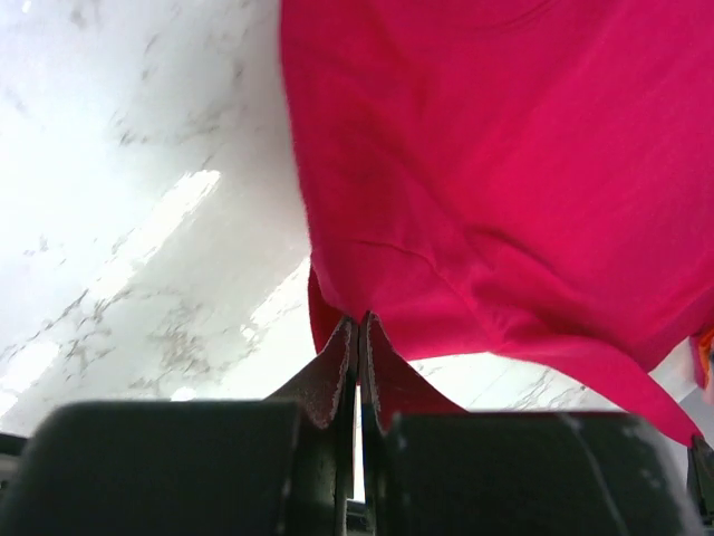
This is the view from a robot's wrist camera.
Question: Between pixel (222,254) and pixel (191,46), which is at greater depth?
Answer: Pixel (222,254) is deeper.

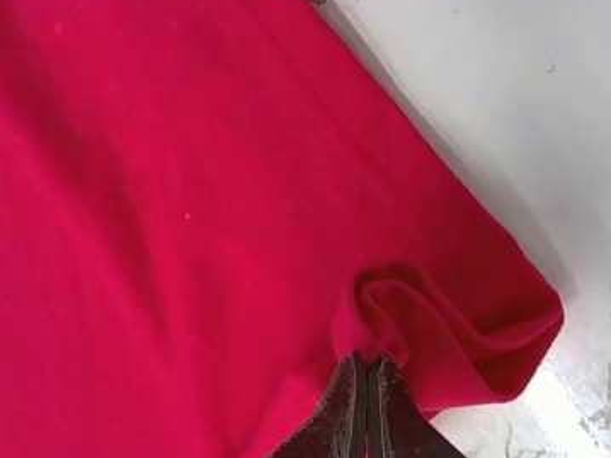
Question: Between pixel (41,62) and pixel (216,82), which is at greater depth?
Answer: Pixel (41,62) is deeper.

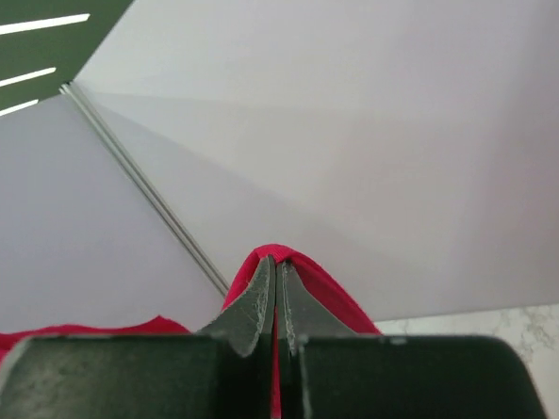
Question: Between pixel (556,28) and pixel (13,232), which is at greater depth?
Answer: Pixel (13,232) is deeper.

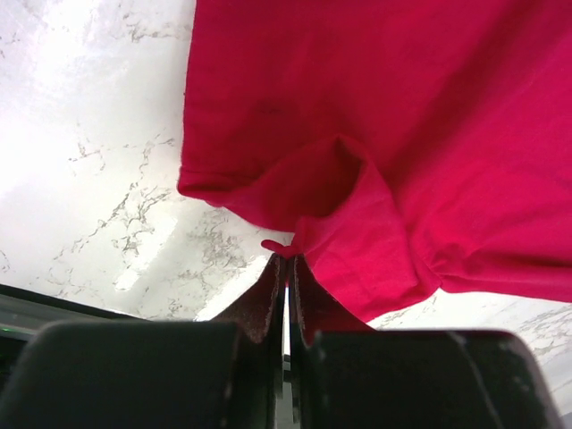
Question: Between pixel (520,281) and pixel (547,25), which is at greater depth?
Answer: Pixel (520,281) is deeper.

